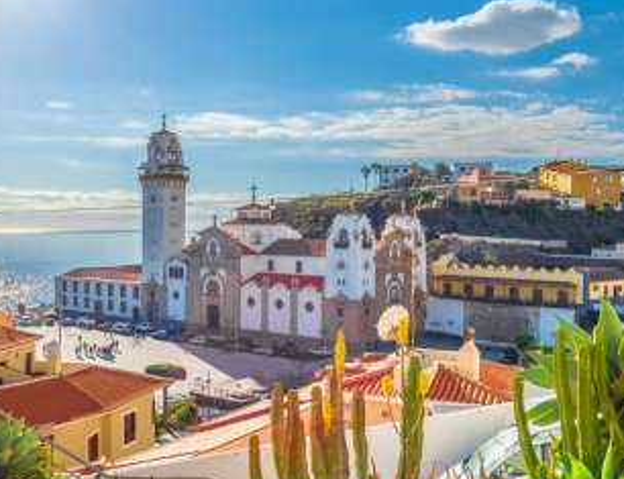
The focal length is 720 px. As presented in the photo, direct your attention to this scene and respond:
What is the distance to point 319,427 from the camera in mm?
3676

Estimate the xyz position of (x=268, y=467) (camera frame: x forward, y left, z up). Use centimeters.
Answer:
(1066, 68, -334)

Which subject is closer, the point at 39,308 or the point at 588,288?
the point at 588,288

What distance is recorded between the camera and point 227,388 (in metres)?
33.4

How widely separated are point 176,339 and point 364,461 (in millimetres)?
43923

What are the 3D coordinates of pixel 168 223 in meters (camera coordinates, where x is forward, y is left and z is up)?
(51.89, 10.64, 1.16)

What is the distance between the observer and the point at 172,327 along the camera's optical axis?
49.3 m

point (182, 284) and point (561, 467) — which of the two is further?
point (182, 284)

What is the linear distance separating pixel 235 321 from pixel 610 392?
144ft

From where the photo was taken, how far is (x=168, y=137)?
175 ft

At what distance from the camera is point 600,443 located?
4.14 metres

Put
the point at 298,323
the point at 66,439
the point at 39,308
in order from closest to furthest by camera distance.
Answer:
the point at 66,439, the point at 298,323, the point at 39,308

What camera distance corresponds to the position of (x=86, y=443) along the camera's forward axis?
588 inches

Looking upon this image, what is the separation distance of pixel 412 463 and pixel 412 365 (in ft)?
1.67

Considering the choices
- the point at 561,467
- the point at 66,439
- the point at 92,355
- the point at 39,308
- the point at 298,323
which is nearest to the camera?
the point at 561,467

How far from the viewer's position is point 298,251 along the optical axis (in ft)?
156

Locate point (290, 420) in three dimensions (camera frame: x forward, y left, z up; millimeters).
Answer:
(3788, 127, -941)

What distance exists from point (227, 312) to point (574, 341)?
44.3 metres

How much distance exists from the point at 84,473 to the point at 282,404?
27.7ft

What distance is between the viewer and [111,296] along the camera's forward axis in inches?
2080

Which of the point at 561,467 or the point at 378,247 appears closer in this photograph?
the point at 561,467

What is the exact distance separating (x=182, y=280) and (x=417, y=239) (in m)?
16.0

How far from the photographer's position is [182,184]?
5358cm
